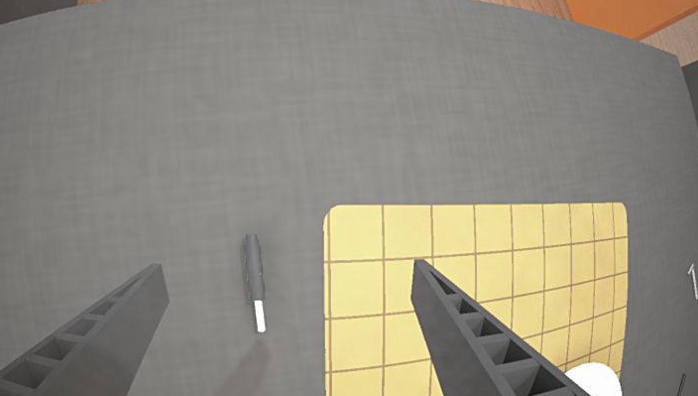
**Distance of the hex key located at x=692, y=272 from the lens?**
~33.5 cm

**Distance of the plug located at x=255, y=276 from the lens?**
~19.2 cm

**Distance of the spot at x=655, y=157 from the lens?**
~32.5 cm

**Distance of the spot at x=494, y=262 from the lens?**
~24.4 cm

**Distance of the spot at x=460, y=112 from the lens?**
~24.9 cm

